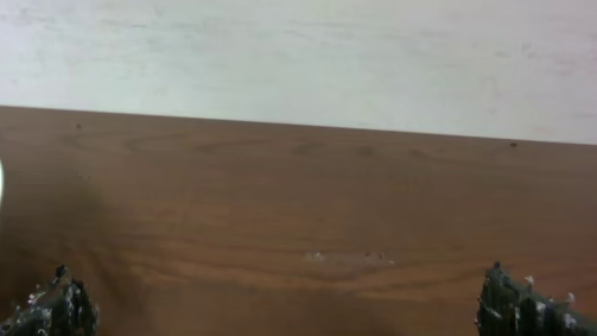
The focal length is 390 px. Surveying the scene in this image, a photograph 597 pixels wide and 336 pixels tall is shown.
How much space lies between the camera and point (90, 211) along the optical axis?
15.33 inches

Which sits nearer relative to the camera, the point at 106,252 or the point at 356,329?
the point at 356,329

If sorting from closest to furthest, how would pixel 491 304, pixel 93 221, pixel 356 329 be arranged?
pixel 491 304 < pixel 356 329 < pixel 93 221

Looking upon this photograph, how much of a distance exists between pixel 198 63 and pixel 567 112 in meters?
0.562

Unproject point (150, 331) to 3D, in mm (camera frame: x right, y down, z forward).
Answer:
(-109, 121, 274)

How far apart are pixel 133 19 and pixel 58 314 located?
0.561m

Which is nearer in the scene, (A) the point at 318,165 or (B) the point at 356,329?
(B) the point at 356,329

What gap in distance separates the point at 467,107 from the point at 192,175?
41.9 cm

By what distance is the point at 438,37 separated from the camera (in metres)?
0.553

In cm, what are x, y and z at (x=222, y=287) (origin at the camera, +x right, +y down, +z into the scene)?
(-6.4, 10.0, 31.6)

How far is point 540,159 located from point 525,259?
0.253m

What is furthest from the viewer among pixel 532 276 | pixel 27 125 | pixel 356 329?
pixel 27 125

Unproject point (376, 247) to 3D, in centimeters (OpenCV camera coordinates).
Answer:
(7.5, 7.7, 37.6)

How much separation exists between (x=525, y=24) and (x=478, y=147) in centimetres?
17.7

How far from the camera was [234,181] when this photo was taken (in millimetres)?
462

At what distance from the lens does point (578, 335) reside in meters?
0.067

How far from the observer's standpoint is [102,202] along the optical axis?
1.329 ft

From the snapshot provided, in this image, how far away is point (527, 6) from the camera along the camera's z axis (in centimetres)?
53.3

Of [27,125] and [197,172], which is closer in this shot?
[197,172]

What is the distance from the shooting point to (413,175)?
503 mm

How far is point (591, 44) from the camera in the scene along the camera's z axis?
1.819 ft

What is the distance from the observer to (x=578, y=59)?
0.564 meters

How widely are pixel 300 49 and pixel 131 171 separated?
0.291 m
